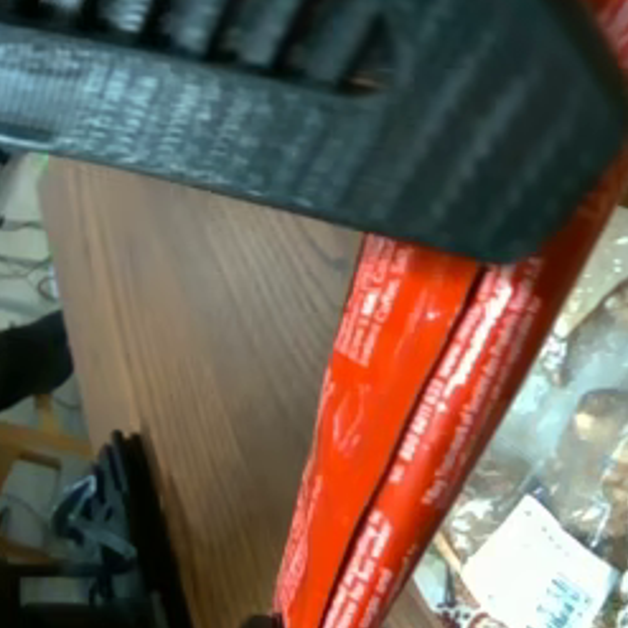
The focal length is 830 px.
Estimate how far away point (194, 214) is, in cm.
56.8
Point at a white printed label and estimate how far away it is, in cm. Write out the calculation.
Pixel: (540, 580)
Edge pixels: (488, 537), (589, 626)
Span in the image = sqrt((589 - 488)**2 + (626 - 537)**2) = 135 px
Real span ~ 4.4 cm
Depth = focal length * real span / span in the image = 830 * 4.4 / 135 = 27.1 cm
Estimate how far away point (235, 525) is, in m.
0.45
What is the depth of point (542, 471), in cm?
28.5
